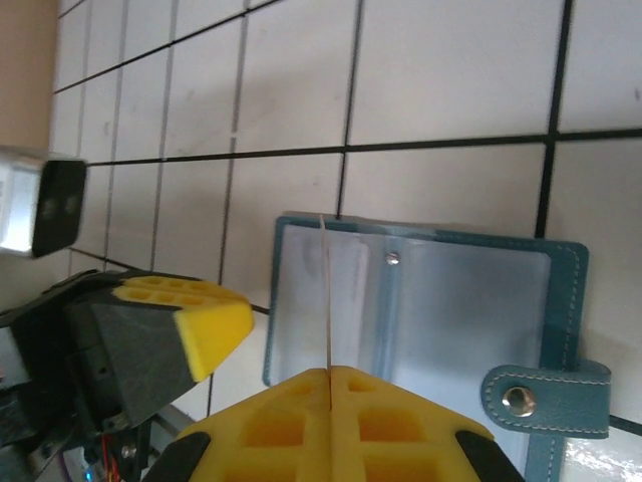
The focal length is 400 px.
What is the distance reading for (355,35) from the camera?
213 millimetres

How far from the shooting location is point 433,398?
0.171 metres

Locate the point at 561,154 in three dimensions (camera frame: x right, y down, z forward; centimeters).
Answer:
(9.2, -3.5, 14.9)

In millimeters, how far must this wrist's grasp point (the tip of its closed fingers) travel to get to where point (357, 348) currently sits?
103

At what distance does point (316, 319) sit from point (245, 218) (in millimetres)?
95

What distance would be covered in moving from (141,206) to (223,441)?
34.2cm

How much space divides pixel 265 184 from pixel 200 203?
0.074 metres

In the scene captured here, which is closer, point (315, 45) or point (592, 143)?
point (592, 143)

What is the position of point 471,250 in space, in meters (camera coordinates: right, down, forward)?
(0.063, 0.002, 0.164)

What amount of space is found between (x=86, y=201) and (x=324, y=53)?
0.354 metres

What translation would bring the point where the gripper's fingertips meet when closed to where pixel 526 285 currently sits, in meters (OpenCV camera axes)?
(0.076, -0.019, 0.057)

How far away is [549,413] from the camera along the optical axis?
0.416 feet

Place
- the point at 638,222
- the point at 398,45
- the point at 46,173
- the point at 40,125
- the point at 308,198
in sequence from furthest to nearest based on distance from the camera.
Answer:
the point at 40,125 → the point at 308,198 → the point at 398,45 → the point at 46,173 → the point at 638,222

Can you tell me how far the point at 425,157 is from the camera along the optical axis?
0.185m

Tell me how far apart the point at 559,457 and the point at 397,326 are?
7.6 cm

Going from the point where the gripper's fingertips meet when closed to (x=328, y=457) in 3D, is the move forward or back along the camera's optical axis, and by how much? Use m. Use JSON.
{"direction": "back", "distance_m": 0.035}

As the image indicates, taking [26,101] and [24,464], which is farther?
[26,101]

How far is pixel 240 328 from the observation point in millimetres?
190

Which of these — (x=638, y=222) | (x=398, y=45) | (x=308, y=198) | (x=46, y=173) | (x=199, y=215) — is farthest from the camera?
(x=199, y=215)

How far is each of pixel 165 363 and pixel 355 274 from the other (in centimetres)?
9.5

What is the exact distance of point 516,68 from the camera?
0.527 ft

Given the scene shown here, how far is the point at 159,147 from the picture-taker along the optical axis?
1.133 feet

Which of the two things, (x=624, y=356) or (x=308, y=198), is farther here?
(x=308, y=198)

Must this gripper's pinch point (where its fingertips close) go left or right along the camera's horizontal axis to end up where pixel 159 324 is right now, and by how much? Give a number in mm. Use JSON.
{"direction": "left", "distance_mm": 70}

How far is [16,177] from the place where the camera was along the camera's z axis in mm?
150

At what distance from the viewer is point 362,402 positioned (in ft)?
0.240

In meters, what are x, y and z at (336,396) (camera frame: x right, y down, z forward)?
(0.003, 0.029, 0.075)
